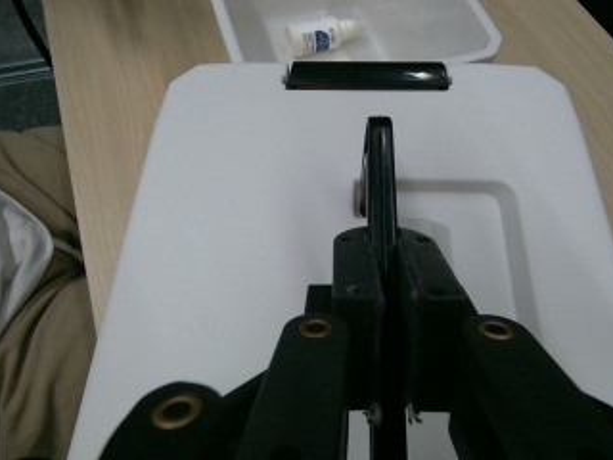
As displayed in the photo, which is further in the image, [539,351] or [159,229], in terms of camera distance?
[159,229]

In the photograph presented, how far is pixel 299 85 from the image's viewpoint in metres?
0.171

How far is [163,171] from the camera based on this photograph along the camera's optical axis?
16.3 cm

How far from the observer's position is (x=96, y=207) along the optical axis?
1.183 feet

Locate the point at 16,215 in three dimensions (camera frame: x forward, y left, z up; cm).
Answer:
(43.4, 28.7, 1.4)

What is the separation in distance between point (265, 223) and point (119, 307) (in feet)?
0.172

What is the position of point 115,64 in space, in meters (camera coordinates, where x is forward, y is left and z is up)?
(0.432, 0.190, 0.167)

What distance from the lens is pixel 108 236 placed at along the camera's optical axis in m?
0.349

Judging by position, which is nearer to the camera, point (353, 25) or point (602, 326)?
point (602, 326)

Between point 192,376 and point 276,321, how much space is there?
27 millimetres

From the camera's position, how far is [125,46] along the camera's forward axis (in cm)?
44.2

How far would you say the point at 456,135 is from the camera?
16.5cm

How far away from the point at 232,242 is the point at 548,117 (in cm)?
13.9

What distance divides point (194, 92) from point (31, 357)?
1.081 feet

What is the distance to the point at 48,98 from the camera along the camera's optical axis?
121.9 centimetres

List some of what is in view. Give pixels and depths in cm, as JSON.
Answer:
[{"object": "handle", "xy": [376, 163], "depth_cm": 11.6}, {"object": "bottle", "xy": [320, 35], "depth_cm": 41.5}]

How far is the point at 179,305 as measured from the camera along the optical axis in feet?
0.423

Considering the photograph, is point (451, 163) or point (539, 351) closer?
point (539, 351)
